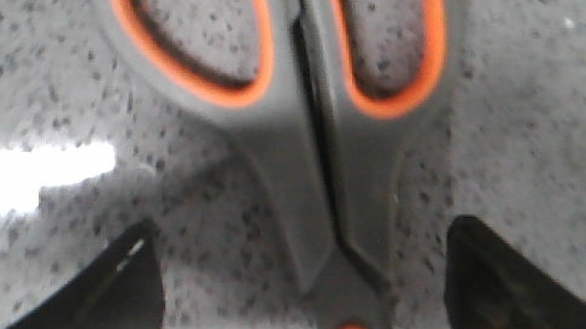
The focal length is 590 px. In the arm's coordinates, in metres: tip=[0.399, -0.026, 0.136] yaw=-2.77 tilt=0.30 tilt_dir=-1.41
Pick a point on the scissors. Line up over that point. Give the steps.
Scissors: at (328, 171)
Spot straight below the gripper: (302, 234)
Gap right in the image ≈ 0.006 m
Gap up in the image ≈ 0.014 m
Image right, in the arm's axes = (cos(yaw), sin(yaw)) = (cos(-2.77), sin(-2.77)) = (-0.932, -0.363)
Image up, in the arm's axes = (-sin(yaw), cos(yaw)) = (0.363, -0.932)
Move = gap right × image right + gap up × image up = 0.006 × (-0.932, -0.363) + 0.014 × (0.363, -0.932) = (-0.001, -0.015) m
Target = tip + move = (0.399, -0.026) + (-0.001, -0.015) = (0.398, -0.041) m
Distance to move = √((-0.001)² + (-0.015)²) = 0.015 m
Already lined up (within 0.02 m)? 0.015 < 0.02, so yes
